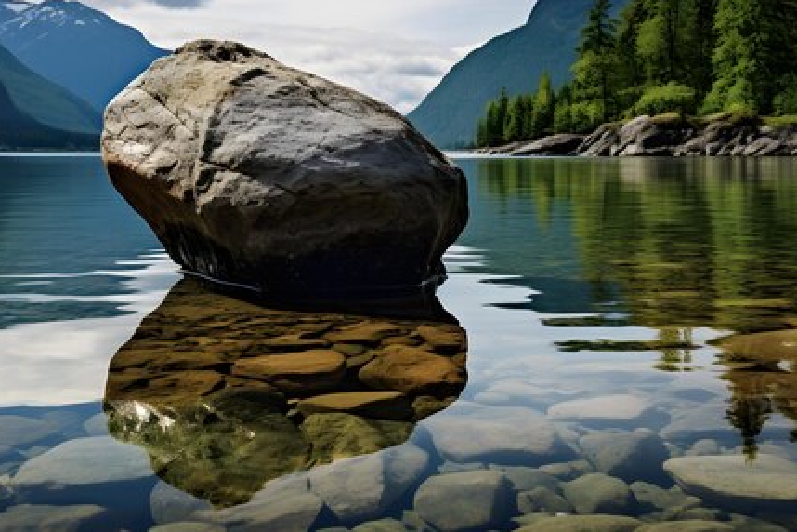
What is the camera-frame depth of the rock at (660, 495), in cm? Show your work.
Edges: (630, 490), (700, 502)
True span across the line of sight ~ 29.6 cm
Span in the image = sqrt((700 - 630)**2 + (502 - 490)**2) = 71 px
Focal length ~ 840 px
Depth = focal length * true span / span in the image = 840 * 29.6 / 71 = 350.2 cm
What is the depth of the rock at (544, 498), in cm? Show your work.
Edges: (516, 500), (569, 503)
True span across the line of sight ~ 22.2 cm
Span in the image = sqrt((569 - 516)**2 + (503 - 500)**2) = 53 px
Depth = focal length * true span / span in the image = 840 * 22.2 / 53 = 351.8 cm
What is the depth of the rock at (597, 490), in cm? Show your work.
Edges: (562, 492), (631, 492)
True span across the line of sight ~ 28.6 cm
Span in the image = 631 - 562 = 69 px
Depth = focal length * true span / span in the image = 840 * 28.6 / 69 = 348.2 cm
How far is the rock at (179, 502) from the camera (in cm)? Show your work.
Edges: (149, 505), (209, 505)
True span across the line of sight ~ 24.6 cm
Span in the image = 209 - 149 = 60 px
Depth = focal length * true span / span in the image = 840 * 24.6 / 60 = 344.4 cm
